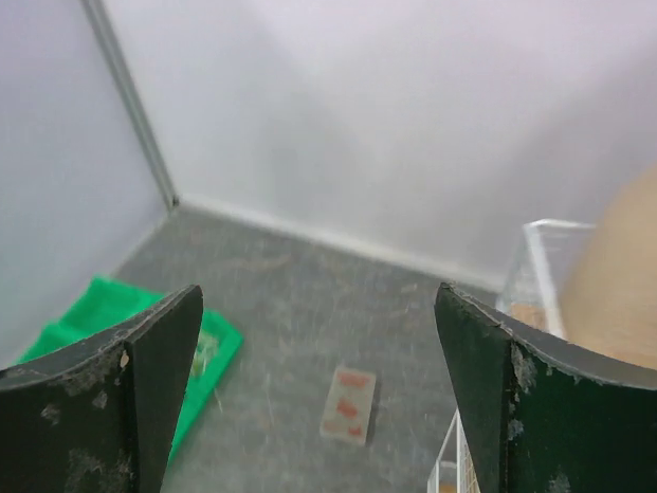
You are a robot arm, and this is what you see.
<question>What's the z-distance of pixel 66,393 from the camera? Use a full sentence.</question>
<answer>Seen from the camera, pixel 66,393 lies at a depth of 70mm.</answer>
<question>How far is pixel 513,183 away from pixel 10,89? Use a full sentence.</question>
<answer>Taking depth into account, pixel 513,183 and pixel 10,89 are 855mm apart.</answer>
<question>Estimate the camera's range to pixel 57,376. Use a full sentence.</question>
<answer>Pixel 57,376 appears at a camera distance of 73mm.</answer>
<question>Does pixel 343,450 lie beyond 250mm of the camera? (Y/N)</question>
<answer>Y</answer>
